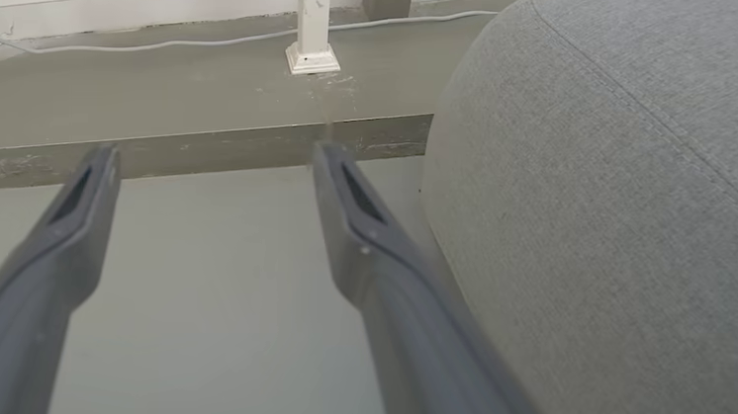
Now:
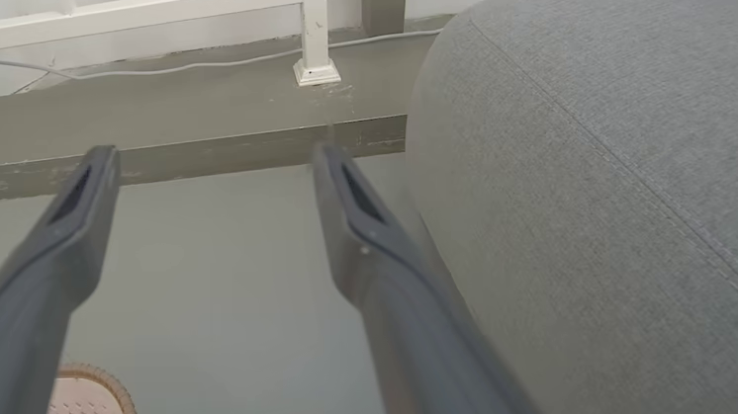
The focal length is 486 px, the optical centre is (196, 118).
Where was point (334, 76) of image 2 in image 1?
[333, 64]
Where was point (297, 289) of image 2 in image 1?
[284, 324]
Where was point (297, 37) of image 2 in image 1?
[290, 15]
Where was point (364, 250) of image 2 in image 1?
on the gripper
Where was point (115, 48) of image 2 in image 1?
[83, 18]
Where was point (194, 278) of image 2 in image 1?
[161, 304]
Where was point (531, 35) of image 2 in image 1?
[638, 43]
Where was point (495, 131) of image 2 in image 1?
[585, 177]
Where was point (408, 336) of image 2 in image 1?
on the gripper
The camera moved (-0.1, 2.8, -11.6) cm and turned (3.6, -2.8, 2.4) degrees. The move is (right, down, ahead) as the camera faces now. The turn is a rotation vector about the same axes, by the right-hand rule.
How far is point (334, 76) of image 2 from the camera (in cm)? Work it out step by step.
In image 1: (333, 64)
Lens distortion: small
With the camera's turn undone = (333, 64) rotated by (-3.6, 2.8, -2.4) degrees = (356, 88)
Disparity in x = 356 - 334 = 22 px
Pixels from centre = 356 - 196 = 160 px
Depth = (focal length · move right - pixels from centre · move ahead) / disparity = (486 · (-0.1) - 160 · (-11.6)) / 22 = (-48.6 - (-1856)) / 22 = 1807.4 / 22 = 82.2 cm
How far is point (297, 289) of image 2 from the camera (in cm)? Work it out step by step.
In image 1: (284, 324)
Lens distortion: small
With the camera's turn undone = (284, 324) rotated by (-3.6, 2.8, -2.4) degrees = (321, 359)
Disparity in y = 359 - 289 = 70 px
Pixels from centre = 359 - 118 = 241 px
Depth = (focal length · move down - pixels from centre · move ahead) / disparity = (486 · 2.8 - 241 · (-11.6)) / 70 = (1360.8 - (-2795.6)) / 70 = 4156.4 / 70 = 59.4 cm
